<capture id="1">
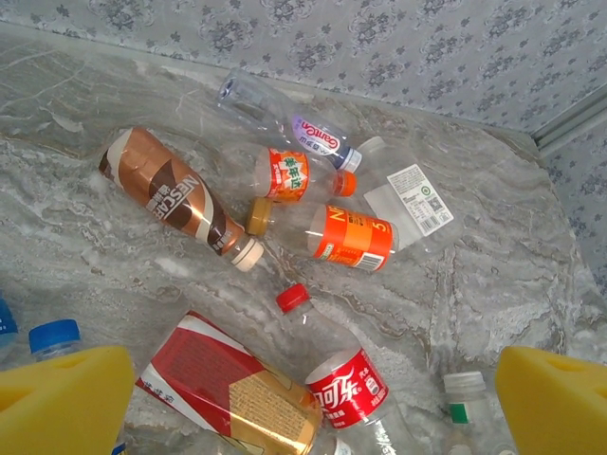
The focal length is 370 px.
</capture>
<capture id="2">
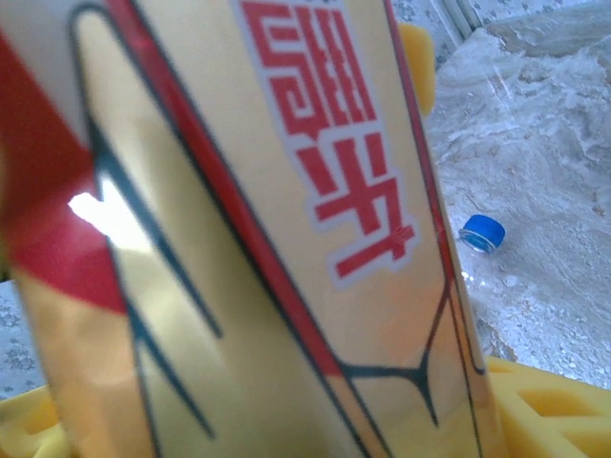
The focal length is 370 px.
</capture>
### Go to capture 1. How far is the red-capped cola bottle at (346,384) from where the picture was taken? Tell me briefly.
Around 0.314 m.

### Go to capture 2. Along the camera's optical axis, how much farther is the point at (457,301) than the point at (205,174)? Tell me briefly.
Depth difference is 0.021 m.

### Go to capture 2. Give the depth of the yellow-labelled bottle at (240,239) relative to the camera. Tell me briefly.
I'd estimate 0.047 m.

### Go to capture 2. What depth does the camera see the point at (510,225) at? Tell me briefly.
It's roughly 0.325 m from the lens.

